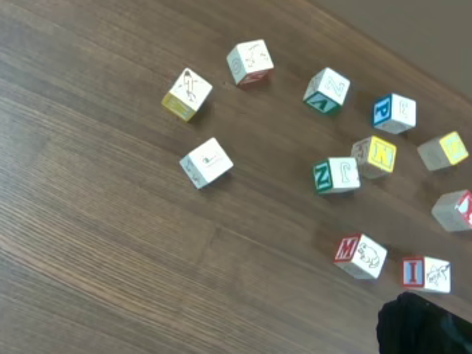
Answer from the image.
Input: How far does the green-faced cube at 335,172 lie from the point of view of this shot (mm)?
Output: Roughly 403 mm from the viewpoint.
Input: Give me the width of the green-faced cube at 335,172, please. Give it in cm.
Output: Probably around 4.0 cm.
